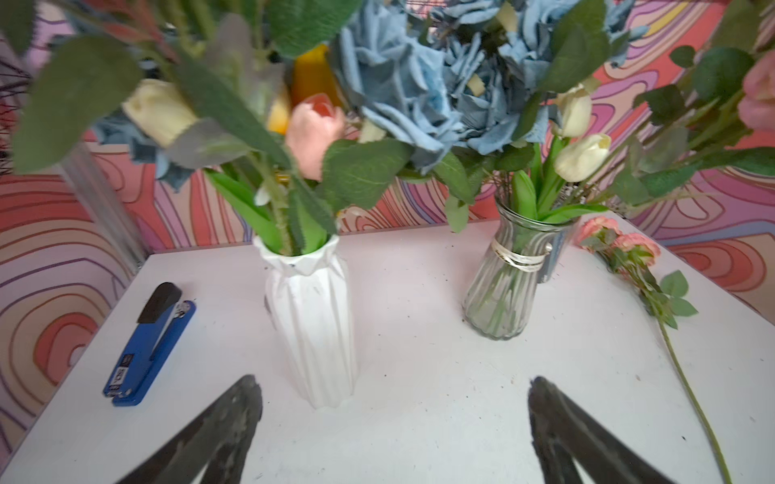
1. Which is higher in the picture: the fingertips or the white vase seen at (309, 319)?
the white vase seen at (309, 319)
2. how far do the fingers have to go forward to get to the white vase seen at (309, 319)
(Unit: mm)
121 mm
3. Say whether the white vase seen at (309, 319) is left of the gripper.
yes
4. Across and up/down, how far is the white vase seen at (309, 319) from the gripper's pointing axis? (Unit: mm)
left: 70 mm, down: 80 mm
